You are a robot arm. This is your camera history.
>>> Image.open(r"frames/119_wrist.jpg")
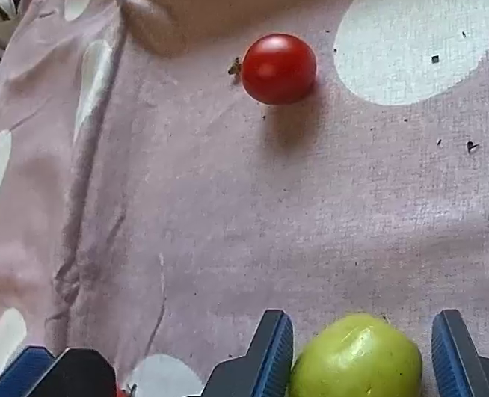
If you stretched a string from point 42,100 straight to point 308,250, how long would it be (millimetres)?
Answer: My estimate is 288mm.
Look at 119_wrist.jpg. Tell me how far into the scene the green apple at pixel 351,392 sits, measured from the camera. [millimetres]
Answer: The green apple at pixel 351,392 sits about 95mm away.
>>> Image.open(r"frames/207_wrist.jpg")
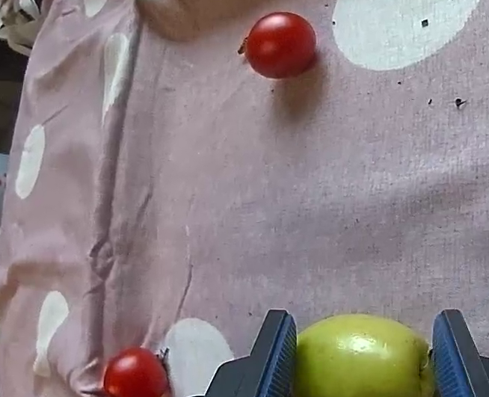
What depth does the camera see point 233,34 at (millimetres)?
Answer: 229mm, roughly.
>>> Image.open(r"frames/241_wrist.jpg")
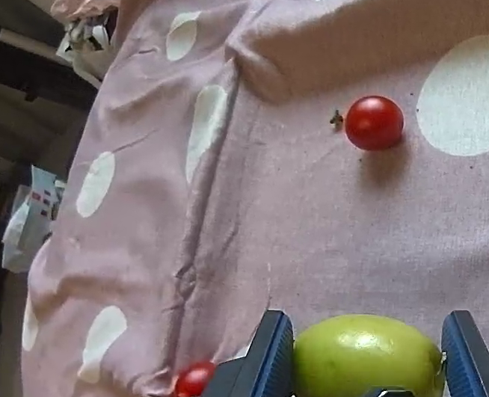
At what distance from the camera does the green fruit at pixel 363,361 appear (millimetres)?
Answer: About 102mm from the camera.
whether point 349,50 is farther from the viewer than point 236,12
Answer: nope
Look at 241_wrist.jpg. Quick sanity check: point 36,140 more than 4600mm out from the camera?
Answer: nope
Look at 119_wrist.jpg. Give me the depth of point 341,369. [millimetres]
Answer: Estimated at 99mm.
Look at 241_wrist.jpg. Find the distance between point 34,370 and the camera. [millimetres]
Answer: 431mm, roughly.
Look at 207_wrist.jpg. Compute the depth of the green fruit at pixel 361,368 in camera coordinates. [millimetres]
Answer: Roughly 102mm.
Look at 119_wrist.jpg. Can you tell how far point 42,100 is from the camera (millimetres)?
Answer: 348mm.
